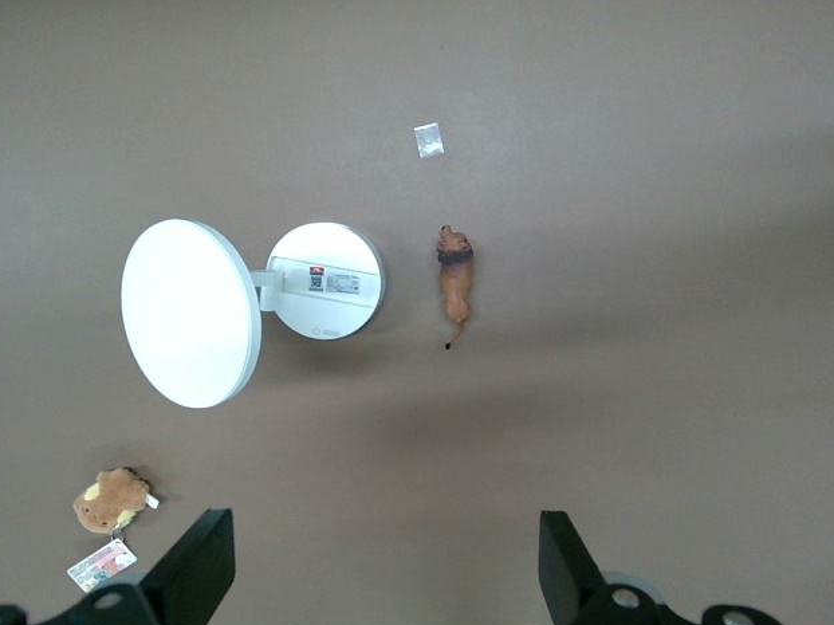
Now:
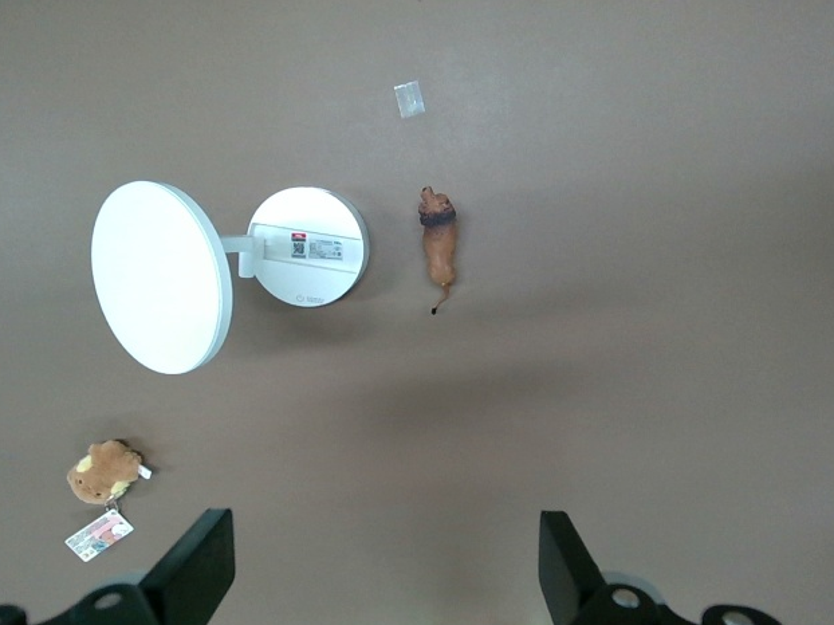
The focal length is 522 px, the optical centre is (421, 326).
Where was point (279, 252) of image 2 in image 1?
[297, 285]
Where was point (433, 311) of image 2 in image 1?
[447, 346]
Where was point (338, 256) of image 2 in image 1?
[355, 290]
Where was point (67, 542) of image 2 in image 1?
[69, 572]
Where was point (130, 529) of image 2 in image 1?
[134, 559]
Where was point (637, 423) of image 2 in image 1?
[648, 461]
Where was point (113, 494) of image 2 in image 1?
[119, 523]
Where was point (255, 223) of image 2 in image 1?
[274, 256]
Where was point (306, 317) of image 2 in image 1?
[321, 349]
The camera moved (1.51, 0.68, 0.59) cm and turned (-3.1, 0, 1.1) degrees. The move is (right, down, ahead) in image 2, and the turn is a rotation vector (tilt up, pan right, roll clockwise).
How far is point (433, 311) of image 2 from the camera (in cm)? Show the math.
Same point in image 1: (447, 346)
Lens distortion: small
Corrected for the turn = (447, 346) rotated by (3.1, 0, -1.1) degrees = (447, 317)
Disparity in x = 447 - 433 = 14 px
Pixels from centre = 447 - 421 = 26 px
Depth = (focal length · move right - pixels from centre · move ahead) / disparity = (522 · 1.51 - 26 · 0.59) / 14 = (788.22 - 15.34) / 14 = 772.88 / 14 = 55.2 cm
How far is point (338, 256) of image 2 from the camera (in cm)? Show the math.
Same point in image 1: (355, 290)
Lens distortion: small
Corrected for the turn = (355, 290) rotated by (3.1, 0, -1.1) degrees = (354, 263)
Disparity in x = 354 - 338 = 16 px
Pixels from centre = 354 - 421 = -67 px
Depth = (focal length · move right - pixels from centre · move ahead) / disparity = (522 · 1.51 - (-67) · 0.59) / 16 = (788.22 - (-39.53)) / 16 = 827.75 / 16 = 51.7 cm
